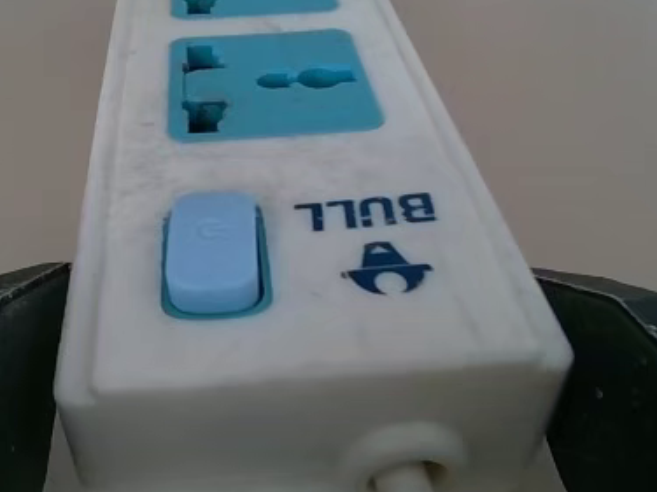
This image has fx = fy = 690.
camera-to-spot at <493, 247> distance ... 8cm
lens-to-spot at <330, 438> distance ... 8cm
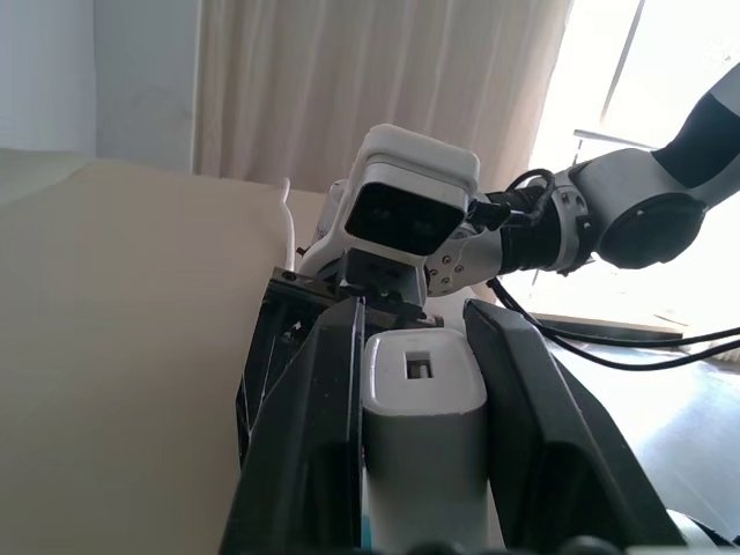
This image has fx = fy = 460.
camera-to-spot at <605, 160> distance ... 31cm
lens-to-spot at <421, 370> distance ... 8cm
